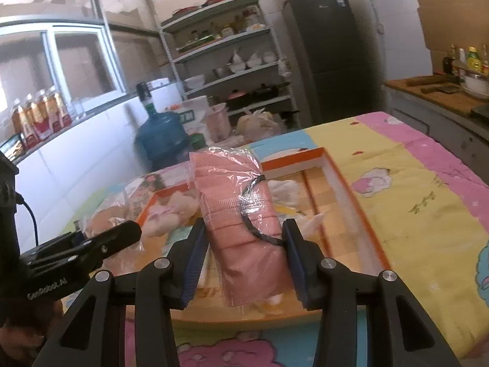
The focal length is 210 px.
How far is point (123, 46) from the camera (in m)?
1.20
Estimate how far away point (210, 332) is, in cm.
14.1
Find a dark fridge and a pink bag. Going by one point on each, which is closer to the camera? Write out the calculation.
Dark fridge: pixel (329, 51), depth ≈ 145.1 cm
Pink bag: pixel (254, 272), depth ≈ 9.3 cm
Compare the depths: 9.3 < 145.1
Answer: pink bag
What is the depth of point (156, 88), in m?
1.36
